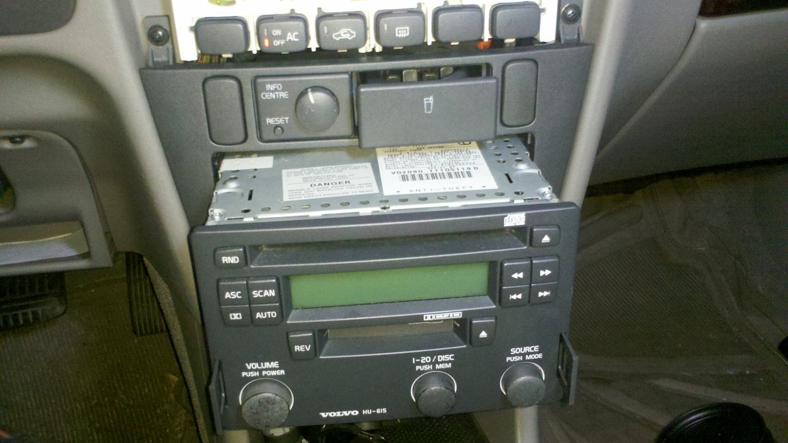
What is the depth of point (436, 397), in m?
0.33
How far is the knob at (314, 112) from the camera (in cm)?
34.0
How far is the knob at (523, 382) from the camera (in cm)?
33.6
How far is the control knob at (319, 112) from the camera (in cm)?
34.0
